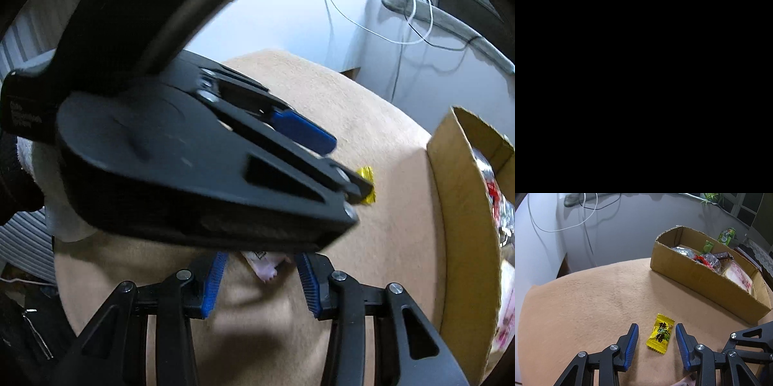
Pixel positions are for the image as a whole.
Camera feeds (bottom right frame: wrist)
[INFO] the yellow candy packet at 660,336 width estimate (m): 0.023
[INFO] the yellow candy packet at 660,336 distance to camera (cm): 12.9
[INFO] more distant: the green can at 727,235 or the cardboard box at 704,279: green can
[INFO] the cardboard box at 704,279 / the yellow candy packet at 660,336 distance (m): 0.106
